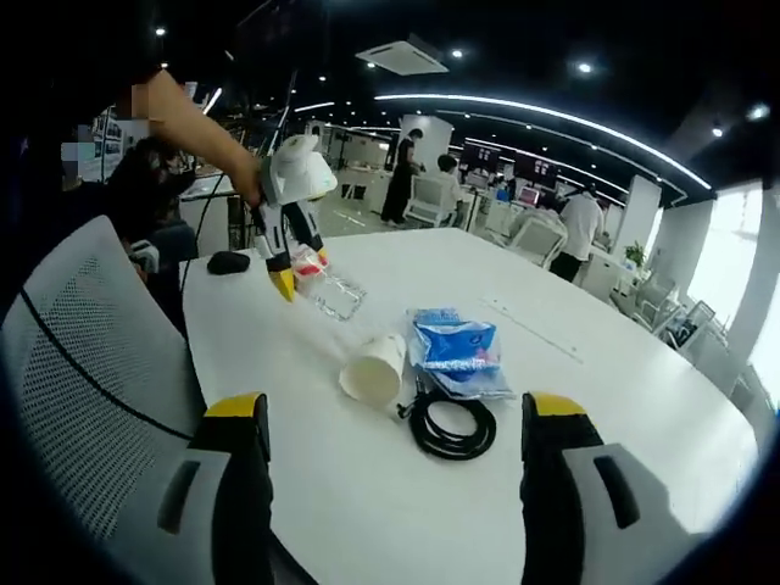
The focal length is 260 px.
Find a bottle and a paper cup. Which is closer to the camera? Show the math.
Bottle: pixel (332, 291), depth ~ 31.3 cm
Paper cup: pixel (372, 372), depth ~ 26.3 cm
Depths: 26.3 < 31.3
Closer: paper cup
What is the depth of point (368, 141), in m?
4.861
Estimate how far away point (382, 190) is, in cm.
407.9
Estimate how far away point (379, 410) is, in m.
0.276
